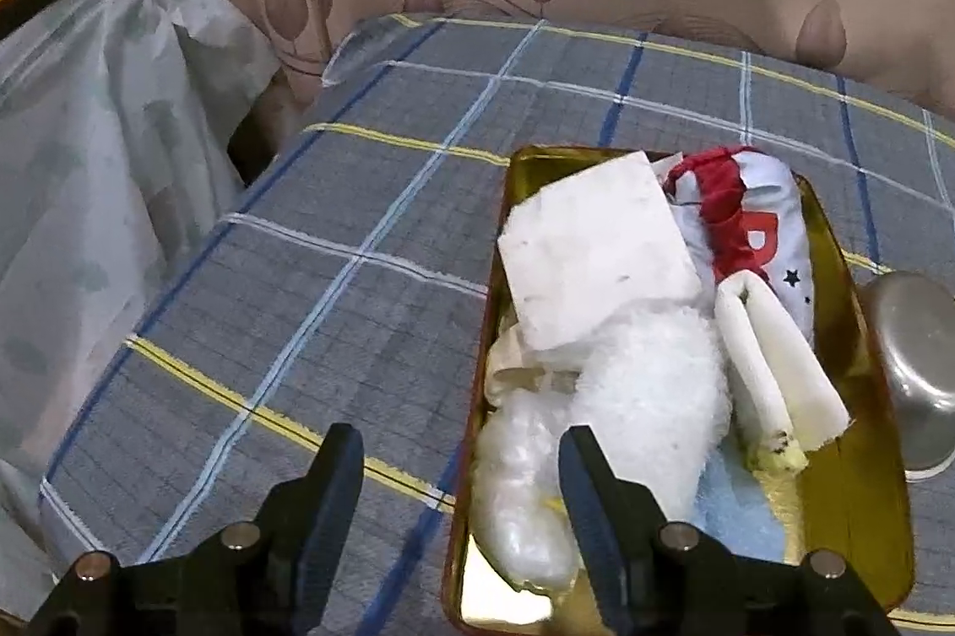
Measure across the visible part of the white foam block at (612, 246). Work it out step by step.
Real span ≈ 7.0 cm
Opposite edges: (510, 287), (673, 222)
Span in pixels = √((673 - 510)² + (287 - 222)²) = 175 px
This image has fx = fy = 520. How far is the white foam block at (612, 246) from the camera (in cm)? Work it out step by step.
Distance = focal length × real span / span in pixels = 520 × 7.0 / 175 = 20.8 cm
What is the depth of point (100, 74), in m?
0.51
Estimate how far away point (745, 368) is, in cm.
15.1
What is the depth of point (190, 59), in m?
0.64
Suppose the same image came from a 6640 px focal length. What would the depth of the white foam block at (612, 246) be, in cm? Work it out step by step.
Distance = focal length × real span / span in pixels = 6640 × 7.0 / 175 = 265.6 cm
